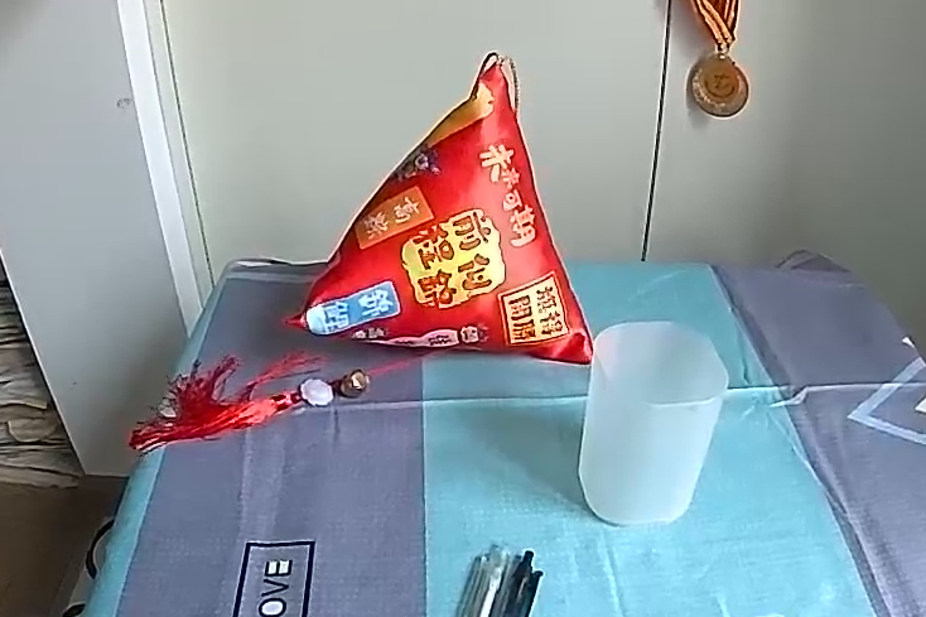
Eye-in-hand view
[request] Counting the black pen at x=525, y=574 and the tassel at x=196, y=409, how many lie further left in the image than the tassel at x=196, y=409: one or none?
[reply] None.
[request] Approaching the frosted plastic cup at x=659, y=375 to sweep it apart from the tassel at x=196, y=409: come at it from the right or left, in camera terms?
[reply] Left.
